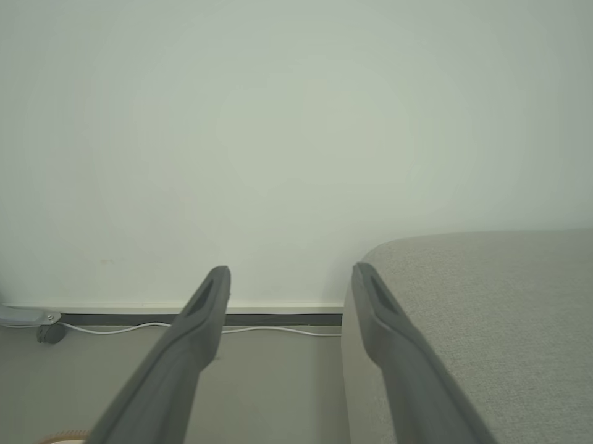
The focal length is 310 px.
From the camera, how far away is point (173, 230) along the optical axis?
0.669 meters

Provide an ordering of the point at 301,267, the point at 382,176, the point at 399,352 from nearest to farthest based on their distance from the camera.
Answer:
1. the point at 399,352
2. the point at 382,176
3. the point at 301,267

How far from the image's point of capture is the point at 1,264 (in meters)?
0.731

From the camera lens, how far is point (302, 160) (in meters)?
0.585

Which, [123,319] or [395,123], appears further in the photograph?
[123,319]

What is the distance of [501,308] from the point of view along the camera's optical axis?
30.9 centimetres

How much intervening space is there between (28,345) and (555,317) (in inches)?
43.47

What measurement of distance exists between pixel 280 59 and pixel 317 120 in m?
0.113

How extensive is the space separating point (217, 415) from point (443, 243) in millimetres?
532

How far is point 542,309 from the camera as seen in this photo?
29.9 cm

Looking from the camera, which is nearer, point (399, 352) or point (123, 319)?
point (399, 352)

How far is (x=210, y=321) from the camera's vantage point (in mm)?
80

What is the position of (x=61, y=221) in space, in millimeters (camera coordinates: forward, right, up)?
(666, -536, 2)

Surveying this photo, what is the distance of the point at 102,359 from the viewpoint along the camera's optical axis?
2.320 feet

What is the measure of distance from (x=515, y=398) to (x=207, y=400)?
0.570 meters

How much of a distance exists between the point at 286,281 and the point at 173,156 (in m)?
0.371

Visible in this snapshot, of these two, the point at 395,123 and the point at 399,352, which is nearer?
the point at 399,352

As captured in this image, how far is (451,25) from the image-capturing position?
47.7 centimetres

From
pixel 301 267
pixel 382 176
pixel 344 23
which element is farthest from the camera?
pixel 301 267

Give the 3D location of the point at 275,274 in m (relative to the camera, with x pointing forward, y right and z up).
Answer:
(0.721, -0.052, -0.126)

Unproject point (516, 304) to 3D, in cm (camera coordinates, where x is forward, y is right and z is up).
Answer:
(31.2, 22.7, -8.5)

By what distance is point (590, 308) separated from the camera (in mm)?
290

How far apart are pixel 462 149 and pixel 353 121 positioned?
206 millimetres
